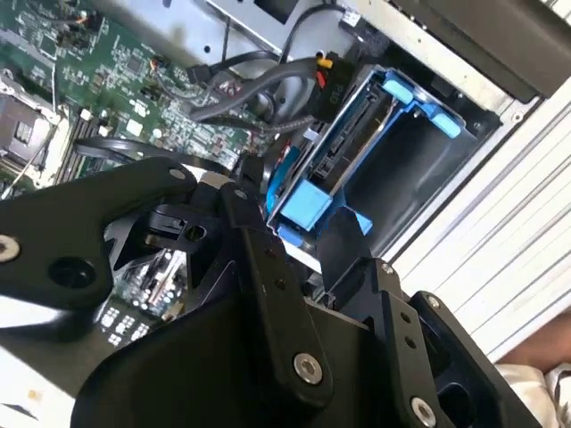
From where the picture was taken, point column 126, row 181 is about 9.0cm away.
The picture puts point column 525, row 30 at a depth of 15.4cm.
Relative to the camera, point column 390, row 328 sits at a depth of 8.7cm.
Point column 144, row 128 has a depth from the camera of 34.0cm.
